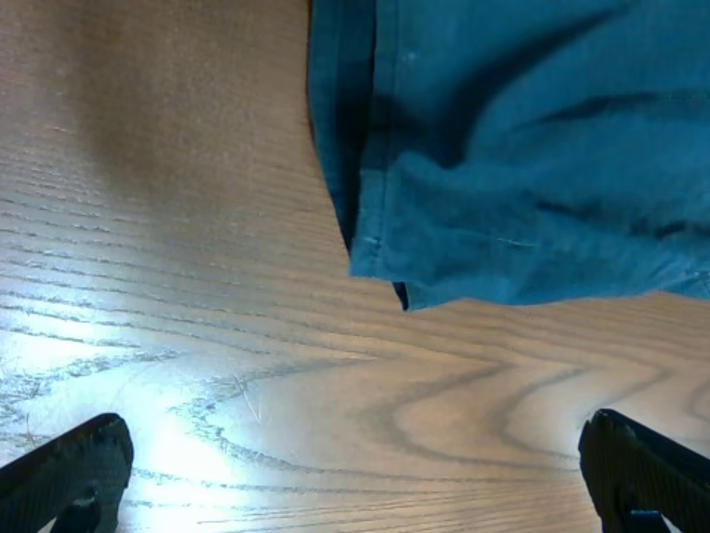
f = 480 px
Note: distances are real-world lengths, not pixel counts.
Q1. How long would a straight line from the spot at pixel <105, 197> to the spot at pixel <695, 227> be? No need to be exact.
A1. roughly 40 cm

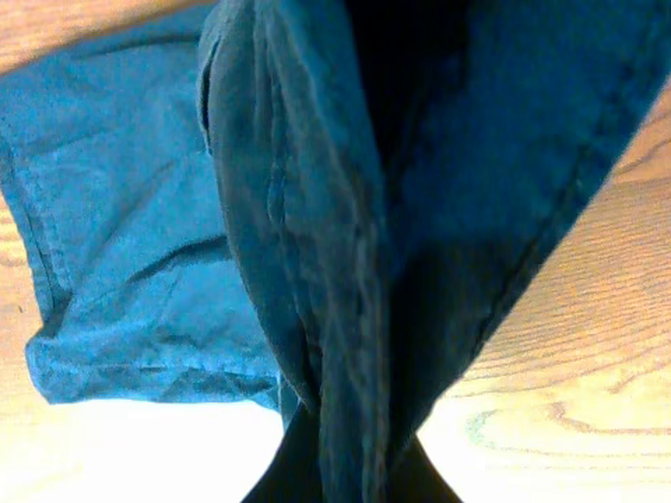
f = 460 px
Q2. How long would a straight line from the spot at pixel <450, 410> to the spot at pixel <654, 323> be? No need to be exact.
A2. roughly 19 cm

